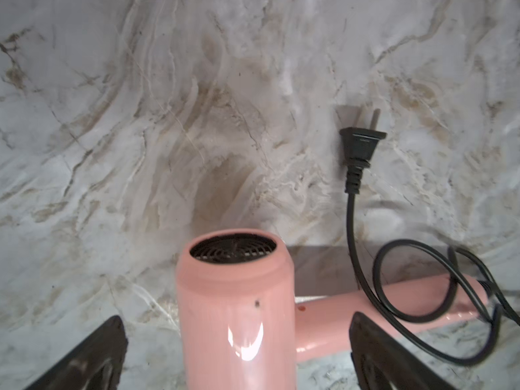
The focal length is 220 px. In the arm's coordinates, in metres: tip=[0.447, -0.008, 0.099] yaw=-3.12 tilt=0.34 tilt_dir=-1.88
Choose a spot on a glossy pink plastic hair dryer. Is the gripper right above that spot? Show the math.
Glossy pink plastic hair dryer: pixel (232, 284)
Where the gripper would land: (234, 303)
Error right in the picture ~ 0.000 m
Error up in the picture ~ 0.008 m
Picture right, in the arm's axes = (cos(yaw), sin(yaw)) = (cos(-3.12), sin(-3.12)) = (-1.000, -0.022)
Picture up, in the arm's axes = (-sin(yaw), cos(yaw)) = (0.022, -1.000)
Move = error right * picture right + error up * picture up = 0.000 * (-1.000, -0.022) + 0.008 * (0.022, -1.000) = (0.000, -0.008) m
Goal = tip + move = (0.447, -0.008) + (0.000, -0.008) = (0.447, -0.016) m
Distance to move = sqrt(0.000**2 + (-0.008)**2) = 0.008 m
Lined up (within 0.02 m)? 0.008 < 0.02, so yes
